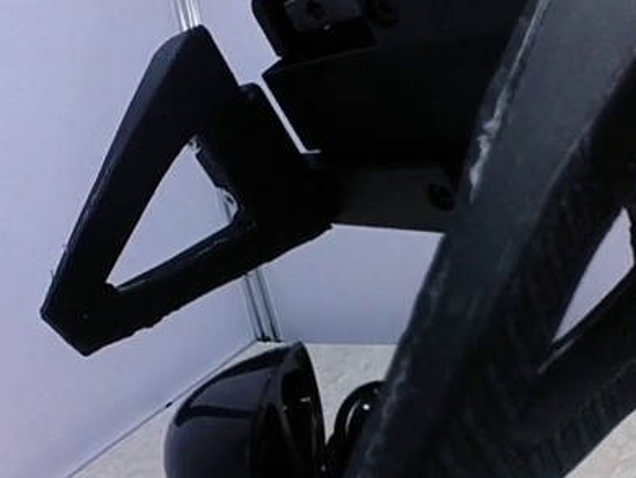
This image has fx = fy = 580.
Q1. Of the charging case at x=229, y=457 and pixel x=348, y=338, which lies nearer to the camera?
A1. Going with the charging case at x=229, y=457.

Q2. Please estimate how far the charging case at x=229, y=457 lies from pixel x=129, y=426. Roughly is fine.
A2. 785 millimetres or so.

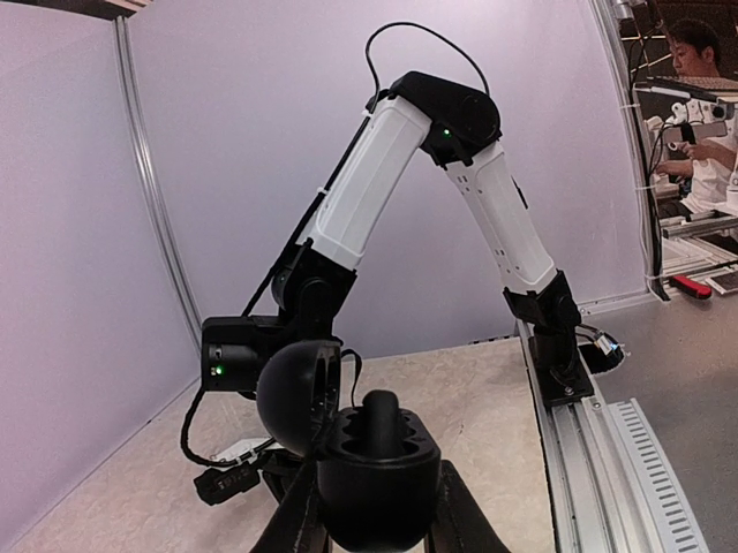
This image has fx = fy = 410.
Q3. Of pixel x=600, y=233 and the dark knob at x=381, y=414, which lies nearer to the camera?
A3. Going with the dark knob at x=381, y=414.

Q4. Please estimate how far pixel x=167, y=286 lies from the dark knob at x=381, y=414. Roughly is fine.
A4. 949 millimetres or so.

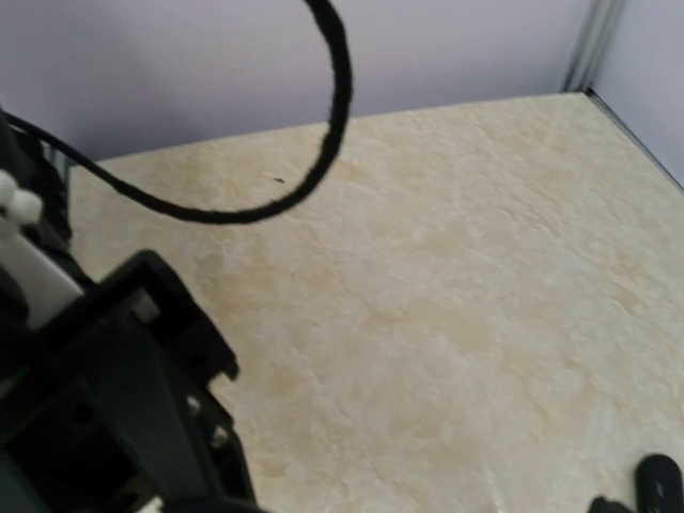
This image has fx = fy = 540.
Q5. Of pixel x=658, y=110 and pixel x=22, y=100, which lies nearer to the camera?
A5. Going with pixel x=22, y=100.

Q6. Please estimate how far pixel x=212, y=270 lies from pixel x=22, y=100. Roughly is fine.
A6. 305 millimetres or so.

